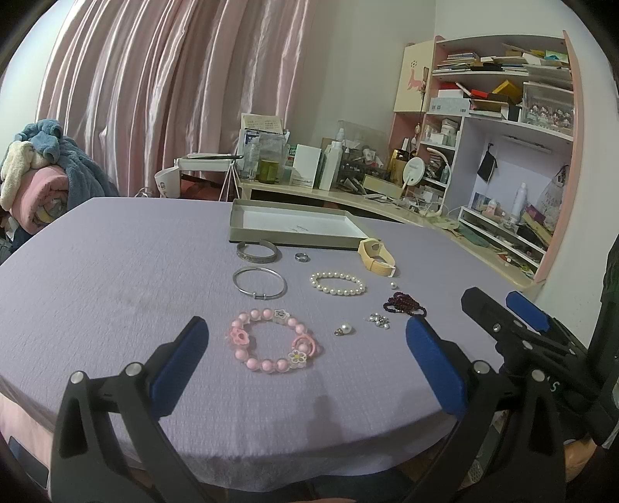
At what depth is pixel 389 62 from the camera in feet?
3.717

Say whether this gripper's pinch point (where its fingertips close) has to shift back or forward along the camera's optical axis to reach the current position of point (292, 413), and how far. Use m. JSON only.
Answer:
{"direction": "forward", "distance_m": 0.025}

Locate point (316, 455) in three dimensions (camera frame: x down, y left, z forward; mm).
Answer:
(146, -6, 124)

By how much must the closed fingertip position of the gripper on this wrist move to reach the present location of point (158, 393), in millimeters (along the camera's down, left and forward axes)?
(12, 49, -74)

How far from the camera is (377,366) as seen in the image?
21.5 cm

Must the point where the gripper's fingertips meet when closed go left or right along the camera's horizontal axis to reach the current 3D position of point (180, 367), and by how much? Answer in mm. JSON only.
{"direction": "left", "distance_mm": 49}

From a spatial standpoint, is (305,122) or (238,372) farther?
(305,122)

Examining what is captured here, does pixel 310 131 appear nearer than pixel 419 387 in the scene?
No

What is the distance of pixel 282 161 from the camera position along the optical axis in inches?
38.90

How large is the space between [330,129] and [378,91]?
0.446 metres

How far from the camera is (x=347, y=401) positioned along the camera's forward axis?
0.174 m

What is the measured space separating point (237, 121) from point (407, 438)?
53.35 inches

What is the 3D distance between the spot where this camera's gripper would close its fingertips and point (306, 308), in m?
0.154

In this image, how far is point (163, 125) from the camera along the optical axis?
0.905 m

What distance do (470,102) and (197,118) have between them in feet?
4.522

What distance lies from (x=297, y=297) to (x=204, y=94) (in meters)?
1.155

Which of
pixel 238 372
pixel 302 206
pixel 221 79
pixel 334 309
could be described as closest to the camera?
pixel 238 372

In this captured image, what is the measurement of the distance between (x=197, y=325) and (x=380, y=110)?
1607 millimetres

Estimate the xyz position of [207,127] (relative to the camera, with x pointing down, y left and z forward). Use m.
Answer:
(-0.625, 0.504, 0.995)

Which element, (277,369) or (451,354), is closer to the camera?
(451,354)

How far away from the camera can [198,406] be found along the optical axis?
14.1cm

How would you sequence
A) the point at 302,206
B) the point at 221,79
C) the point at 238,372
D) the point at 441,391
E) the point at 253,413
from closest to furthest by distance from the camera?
the point at 441,391
the point at 253,413
the point at 238,372
the point at 302,206
the point at 221,79

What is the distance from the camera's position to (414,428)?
0.489 ft

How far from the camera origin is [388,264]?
1.373ft

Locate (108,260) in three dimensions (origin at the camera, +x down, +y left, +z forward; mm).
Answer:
(12, 301, 264)

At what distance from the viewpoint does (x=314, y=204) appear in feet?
3.588

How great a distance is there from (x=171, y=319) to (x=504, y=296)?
0.647 meters
